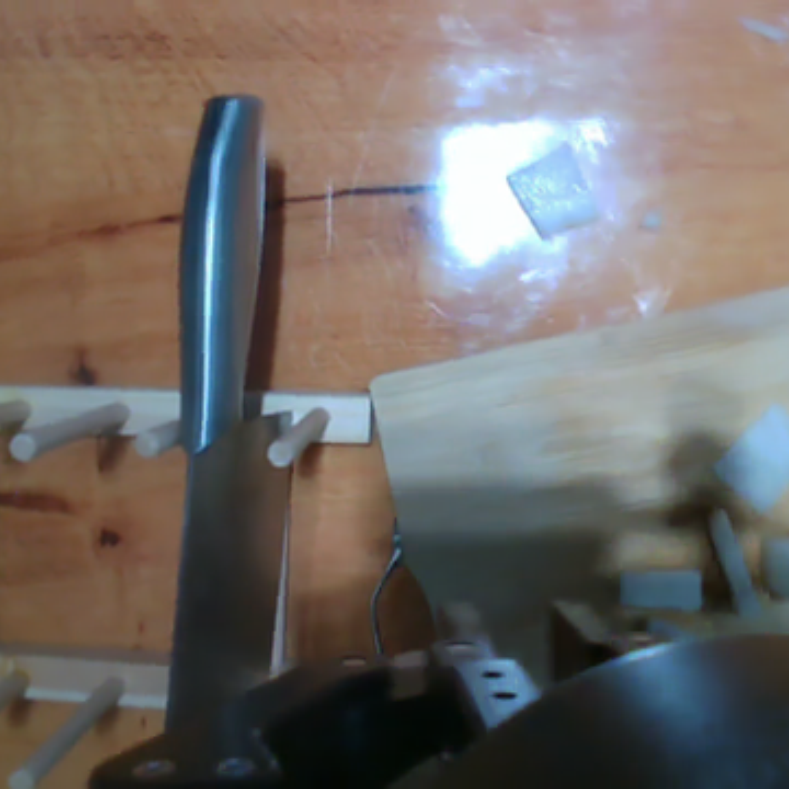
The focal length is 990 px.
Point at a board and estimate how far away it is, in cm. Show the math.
Location: (557, 437)
Edge pixels: (699, 310), (756, 567)
Size in the image = √((756 − 699)² + (567 − 310)²) = 263 px
True size ≈ 10.3 cm
Distance = focal length × true size ÷ size in the image = 990 × 10.3 ÷ 263 = 38.8 cm
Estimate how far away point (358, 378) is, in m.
0.421
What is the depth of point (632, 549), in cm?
39.6
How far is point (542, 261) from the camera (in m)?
0.409
